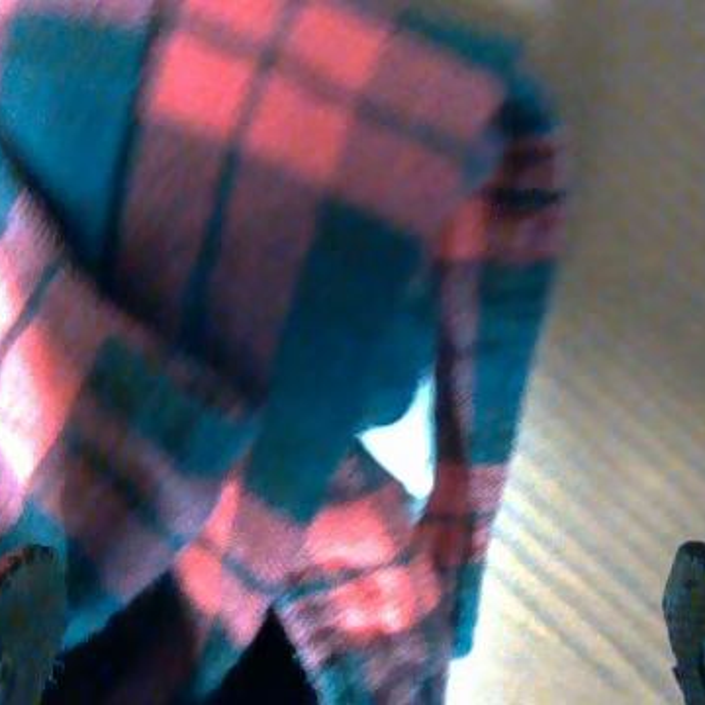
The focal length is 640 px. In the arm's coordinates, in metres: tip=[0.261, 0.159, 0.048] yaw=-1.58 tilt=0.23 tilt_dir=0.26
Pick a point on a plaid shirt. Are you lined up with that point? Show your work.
Plaid shirt: at (204, 212)
Where the gripper would land: (350, 538)
Error right in the image ≈ -0.020 m
Error up in the image ≈ 0.054 m
Image right, in the arm's axes = (cos(yaw), sin(yaw)) = (cos(-1.58), sin(-1.58)) = (-0.009, -1.000)
Image up, in the arm's axes = (-sin(yaw), cos(yaw)) = (1.000, -0.009)
Move = error right · image right + error up · image up = -0.020 · (-0.009, -1.000) + 0.054 · (1.000, -0.009) = (0.054, 0.020) m
Target = tip + move = (0.261, 0.159) + (0.054, 0.020) = (0.315, 0.179) m
Length of the move = √(0.054² + 0.020²) = 0.058 m
Lined up (within 0.02 m)? 0.058 ≥ 0.02, so no
